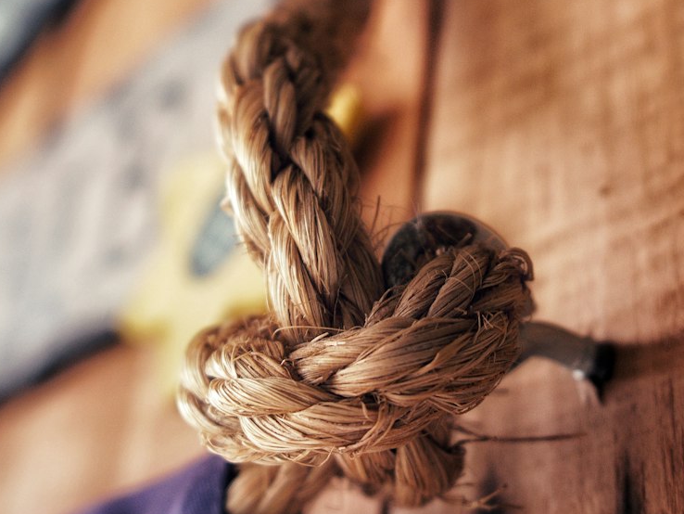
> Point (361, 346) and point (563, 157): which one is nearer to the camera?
point (361, 346)
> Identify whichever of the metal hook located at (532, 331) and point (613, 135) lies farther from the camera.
point (613, 135)
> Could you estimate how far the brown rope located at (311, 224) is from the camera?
282 millimeters
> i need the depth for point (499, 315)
275 millimeters
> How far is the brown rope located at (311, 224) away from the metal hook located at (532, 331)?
54 millimeters
